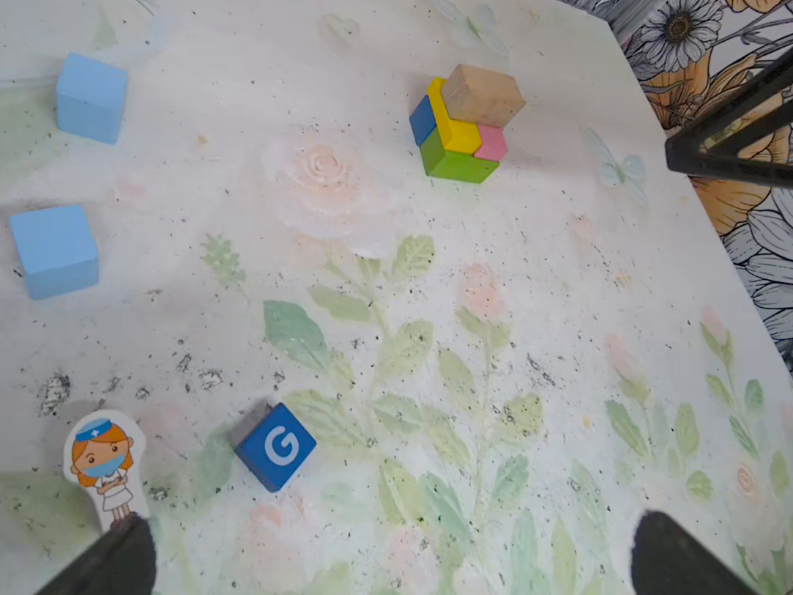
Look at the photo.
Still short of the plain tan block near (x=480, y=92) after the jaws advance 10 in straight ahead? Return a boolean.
true
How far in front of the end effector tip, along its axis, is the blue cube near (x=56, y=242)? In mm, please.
151 mm
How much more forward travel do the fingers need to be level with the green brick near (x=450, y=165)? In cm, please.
34.8 cm
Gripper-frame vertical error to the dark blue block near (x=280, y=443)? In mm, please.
down 105 mm
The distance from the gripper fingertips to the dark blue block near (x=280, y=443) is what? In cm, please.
17.7 cm
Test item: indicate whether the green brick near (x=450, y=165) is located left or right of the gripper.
right
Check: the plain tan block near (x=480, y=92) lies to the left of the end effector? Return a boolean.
false
